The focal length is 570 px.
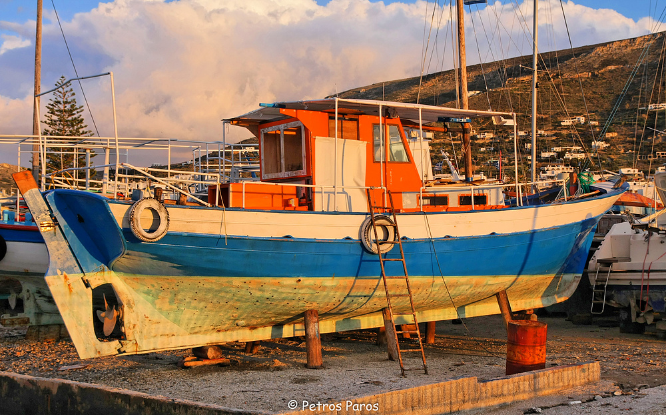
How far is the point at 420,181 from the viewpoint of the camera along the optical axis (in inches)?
440

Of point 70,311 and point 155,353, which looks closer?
point 70,311

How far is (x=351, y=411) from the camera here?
5.89 meters

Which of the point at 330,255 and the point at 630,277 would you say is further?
the point at 630,277

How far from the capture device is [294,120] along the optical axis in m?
10.6

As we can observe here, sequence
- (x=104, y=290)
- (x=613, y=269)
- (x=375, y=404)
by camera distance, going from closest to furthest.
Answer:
(x=375, y=404), (x=104, y=290), (x=613, y=269)

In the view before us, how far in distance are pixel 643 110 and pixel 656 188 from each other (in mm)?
67380

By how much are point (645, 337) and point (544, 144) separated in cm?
6450

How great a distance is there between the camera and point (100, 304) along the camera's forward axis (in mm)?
12133

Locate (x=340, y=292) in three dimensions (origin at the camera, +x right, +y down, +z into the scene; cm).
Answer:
(13, 143, 968)

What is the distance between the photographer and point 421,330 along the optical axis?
44.6 feet

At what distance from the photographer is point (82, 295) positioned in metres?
8.45

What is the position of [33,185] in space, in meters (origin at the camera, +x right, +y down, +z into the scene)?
(-4.33, -0.32, 8.29)

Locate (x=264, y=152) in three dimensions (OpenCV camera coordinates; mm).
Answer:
(-1343, -1071, 11172)

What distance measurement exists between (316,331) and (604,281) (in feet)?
25.1

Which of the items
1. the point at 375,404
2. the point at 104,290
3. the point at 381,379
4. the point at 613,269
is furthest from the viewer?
the point at 613,269

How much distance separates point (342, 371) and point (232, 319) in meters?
1.98

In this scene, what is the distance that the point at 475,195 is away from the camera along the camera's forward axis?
1204cm

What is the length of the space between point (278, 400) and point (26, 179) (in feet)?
15.8

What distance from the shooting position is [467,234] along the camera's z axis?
10430 mm

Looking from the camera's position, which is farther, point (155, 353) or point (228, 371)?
point (155, 353)

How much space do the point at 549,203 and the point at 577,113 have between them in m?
75.3

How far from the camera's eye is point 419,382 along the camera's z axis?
790 centimetres
